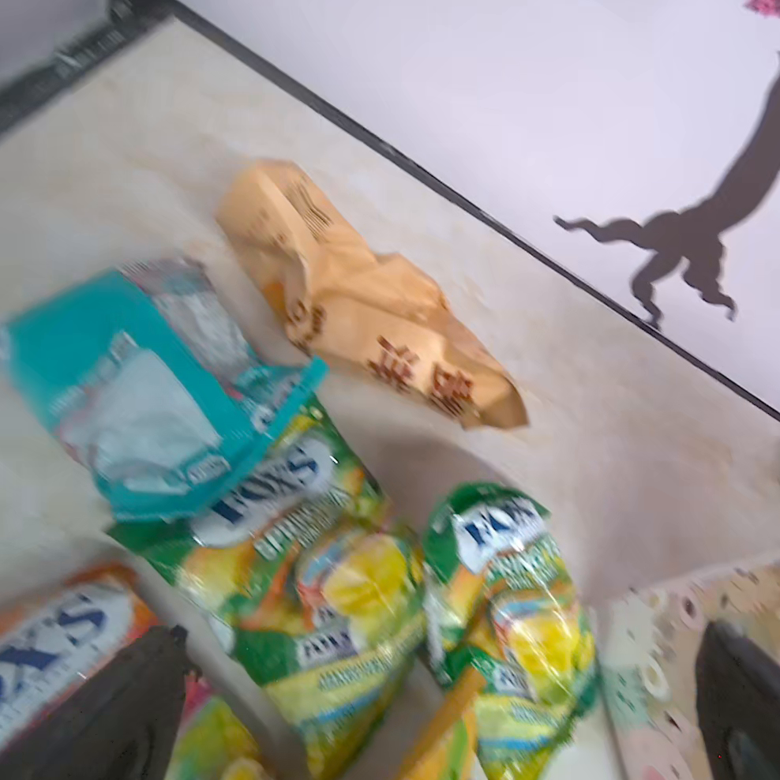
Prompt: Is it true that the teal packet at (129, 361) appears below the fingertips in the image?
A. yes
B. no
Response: B

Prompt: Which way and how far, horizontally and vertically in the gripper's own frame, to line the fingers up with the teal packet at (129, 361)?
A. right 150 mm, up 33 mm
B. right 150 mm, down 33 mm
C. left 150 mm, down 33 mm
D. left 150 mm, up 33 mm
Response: C

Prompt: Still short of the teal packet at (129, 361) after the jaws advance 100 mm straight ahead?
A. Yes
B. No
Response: A

